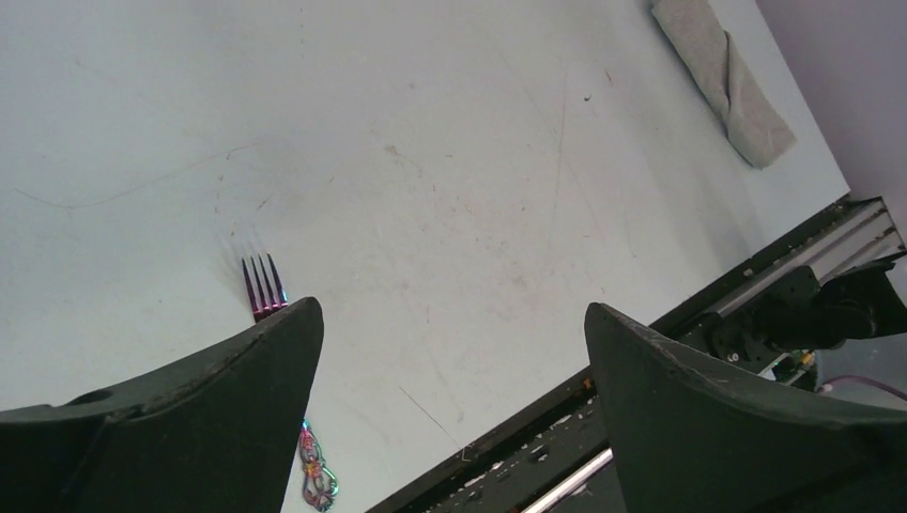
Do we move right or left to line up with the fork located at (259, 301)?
left

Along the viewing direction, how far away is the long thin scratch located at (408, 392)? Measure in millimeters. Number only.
389

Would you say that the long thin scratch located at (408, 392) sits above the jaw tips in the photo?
no

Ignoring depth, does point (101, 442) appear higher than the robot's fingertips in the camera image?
no

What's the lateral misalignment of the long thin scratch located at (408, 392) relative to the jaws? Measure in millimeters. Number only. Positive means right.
-39

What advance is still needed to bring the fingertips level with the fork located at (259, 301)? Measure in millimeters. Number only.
123

